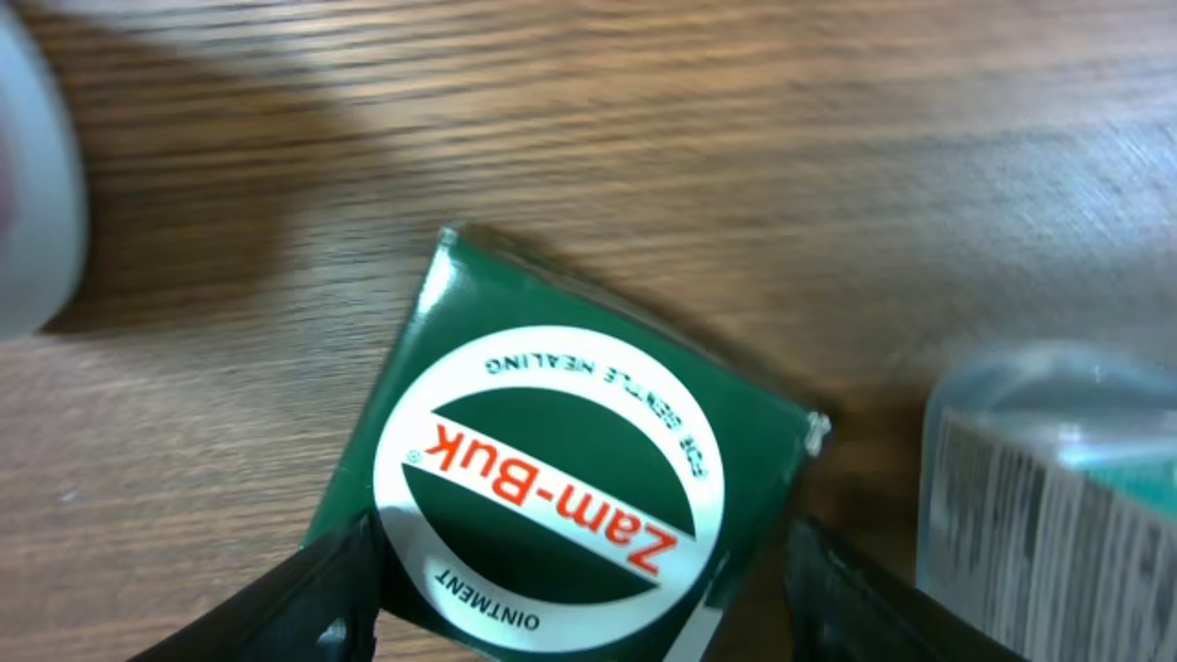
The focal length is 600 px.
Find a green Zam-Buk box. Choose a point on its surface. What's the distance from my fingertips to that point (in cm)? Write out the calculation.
Where the fingertips would meet: pixel (584, 543), depth ~ 9.5 cm
Green Zam-Buk box: pixel (571, 460), depth ~ 9.1 cm
Ahead = object depth - fingertip depth = 9.1 - 9.5 = -0.4 cm
Right of the fingertips ~ -0.2 cm
Down from the fingertips ~ -1.4 cm
Straight-line distance = sqrt(ahead**2 + right**2 + down**2) = sqrt((-0.4)**2 + (-0.2)**2 + (-1.4)**2) = 1.5 cm
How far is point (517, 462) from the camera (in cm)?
9.1
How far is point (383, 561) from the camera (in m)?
0.093
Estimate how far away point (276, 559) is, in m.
0.122
